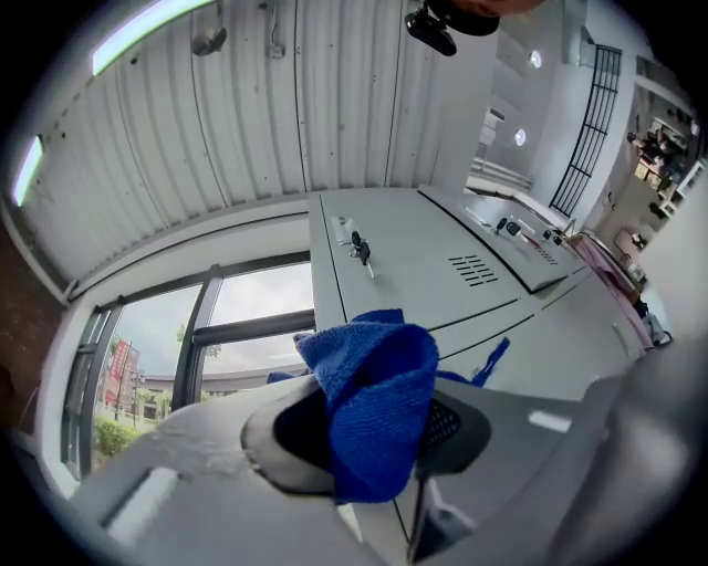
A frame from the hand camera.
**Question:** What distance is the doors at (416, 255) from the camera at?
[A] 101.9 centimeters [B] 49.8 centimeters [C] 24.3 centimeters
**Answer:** [C]

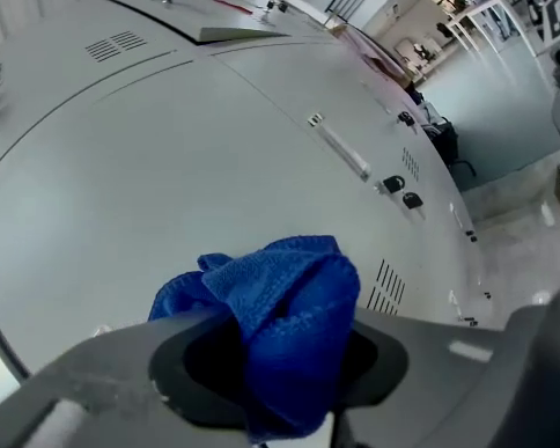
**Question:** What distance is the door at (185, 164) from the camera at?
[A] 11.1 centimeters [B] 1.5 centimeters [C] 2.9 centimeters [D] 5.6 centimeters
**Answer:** [A]

